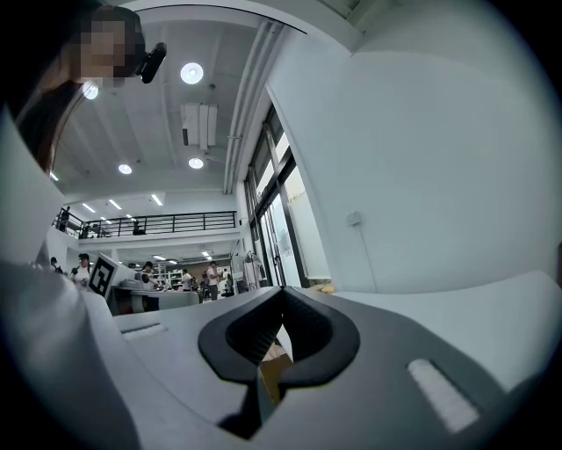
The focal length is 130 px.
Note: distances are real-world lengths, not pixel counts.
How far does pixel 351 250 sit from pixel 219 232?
5221 millimetres

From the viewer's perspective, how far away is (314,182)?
1224 mm

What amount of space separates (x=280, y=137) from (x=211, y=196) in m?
4.279

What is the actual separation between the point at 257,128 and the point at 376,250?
424.9 centimetres

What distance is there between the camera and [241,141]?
395.3 centimetres

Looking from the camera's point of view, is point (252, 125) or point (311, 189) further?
point (252, 125)

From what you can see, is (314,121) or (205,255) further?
(205,255)

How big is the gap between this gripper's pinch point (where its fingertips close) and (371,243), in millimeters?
879

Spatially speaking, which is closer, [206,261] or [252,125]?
[252,125]

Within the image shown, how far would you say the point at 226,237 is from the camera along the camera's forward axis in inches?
204.84

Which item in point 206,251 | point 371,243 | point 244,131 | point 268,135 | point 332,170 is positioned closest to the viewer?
point 371,243

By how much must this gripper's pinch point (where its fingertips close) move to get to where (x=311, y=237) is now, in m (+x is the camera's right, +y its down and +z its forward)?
(0.452, 0.170, 1.812)

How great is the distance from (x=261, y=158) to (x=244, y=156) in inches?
35.10

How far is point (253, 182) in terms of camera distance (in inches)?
178.44

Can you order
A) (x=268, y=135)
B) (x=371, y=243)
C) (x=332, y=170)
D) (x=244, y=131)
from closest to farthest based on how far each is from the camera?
(x=371, y=243)
(x=332, y=170)
(x=268, y=135)
(x=244, y=131)

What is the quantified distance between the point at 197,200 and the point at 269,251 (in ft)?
13.741

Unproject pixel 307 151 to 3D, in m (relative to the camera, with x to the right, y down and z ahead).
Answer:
(0.279, -0.752, 1.278)

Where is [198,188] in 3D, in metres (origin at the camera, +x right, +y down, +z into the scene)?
(-3.705, -1.523, 5.195)

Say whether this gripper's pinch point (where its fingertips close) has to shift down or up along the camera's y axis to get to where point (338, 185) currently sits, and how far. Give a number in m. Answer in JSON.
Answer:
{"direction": "up", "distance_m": 0.352}

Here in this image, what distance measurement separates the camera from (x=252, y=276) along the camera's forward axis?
3363 mm

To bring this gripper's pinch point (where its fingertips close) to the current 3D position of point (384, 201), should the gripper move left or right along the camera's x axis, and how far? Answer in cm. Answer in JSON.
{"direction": "right", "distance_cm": 61.8}

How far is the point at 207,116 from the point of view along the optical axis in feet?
10.162

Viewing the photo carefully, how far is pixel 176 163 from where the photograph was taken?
4.509m

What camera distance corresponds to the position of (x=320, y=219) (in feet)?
3.852

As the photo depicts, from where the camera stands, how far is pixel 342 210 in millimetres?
962

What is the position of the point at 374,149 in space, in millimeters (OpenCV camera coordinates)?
(589, -461, 668)

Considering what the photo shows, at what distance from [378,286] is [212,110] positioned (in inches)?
204.16
